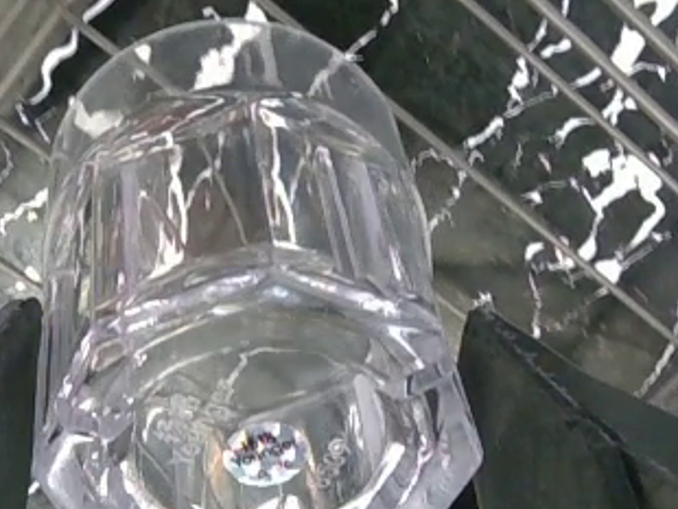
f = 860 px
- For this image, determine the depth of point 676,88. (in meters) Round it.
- ~0.24 meters
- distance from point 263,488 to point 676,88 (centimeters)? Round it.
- ~17 centimeters
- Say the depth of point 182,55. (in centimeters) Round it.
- ~16 centimeters
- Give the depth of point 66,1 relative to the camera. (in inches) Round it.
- ~8 inches
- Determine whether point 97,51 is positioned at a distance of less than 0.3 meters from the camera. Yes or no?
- Yes
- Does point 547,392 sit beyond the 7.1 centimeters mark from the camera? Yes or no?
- Yes
